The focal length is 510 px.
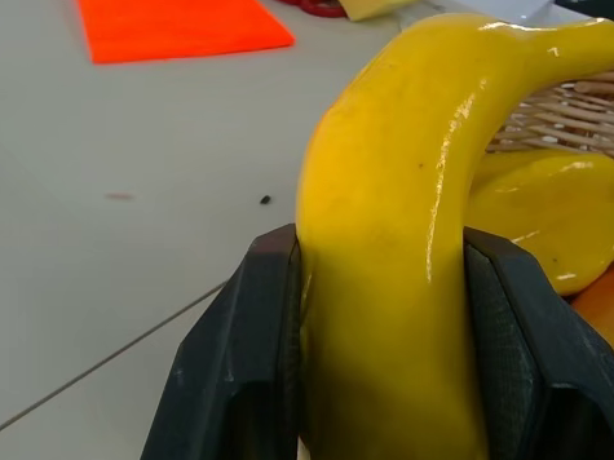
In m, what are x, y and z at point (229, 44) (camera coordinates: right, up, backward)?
(-0.062, 0.149, -0.406)

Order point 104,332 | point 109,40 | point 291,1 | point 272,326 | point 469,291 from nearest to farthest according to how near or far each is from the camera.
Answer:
point 272,326 < point 469,291 < point 104,332 < point 109,40 < point 291,1

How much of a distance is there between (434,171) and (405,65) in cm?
2.4

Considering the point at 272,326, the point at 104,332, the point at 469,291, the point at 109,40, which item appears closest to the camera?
the point at 272,326

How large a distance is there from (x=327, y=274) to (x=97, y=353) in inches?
6.01

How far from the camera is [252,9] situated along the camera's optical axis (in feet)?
1.489

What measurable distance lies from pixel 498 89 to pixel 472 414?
0.208 ft

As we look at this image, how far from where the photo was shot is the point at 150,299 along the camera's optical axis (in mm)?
226

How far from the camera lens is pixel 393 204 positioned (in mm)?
86

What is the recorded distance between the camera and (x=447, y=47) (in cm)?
10.1

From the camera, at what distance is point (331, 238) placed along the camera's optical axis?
8.7cm

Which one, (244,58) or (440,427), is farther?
(244,58)

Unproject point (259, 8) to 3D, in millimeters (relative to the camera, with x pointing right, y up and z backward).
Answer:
(-44, 202, -458)

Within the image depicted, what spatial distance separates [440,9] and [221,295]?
1.554 feet

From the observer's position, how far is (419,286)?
0.081m

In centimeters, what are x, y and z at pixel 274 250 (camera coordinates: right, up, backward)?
(-0.5, -0.3, -8.5)

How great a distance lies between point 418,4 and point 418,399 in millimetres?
485

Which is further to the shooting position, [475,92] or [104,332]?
[104,332]

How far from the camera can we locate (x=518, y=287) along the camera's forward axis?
2.85 inches

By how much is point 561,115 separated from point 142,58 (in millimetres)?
294

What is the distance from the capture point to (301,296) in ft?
0.287

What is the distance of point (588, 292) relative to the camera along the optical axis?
0.194m

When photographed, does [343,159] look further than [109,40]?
No
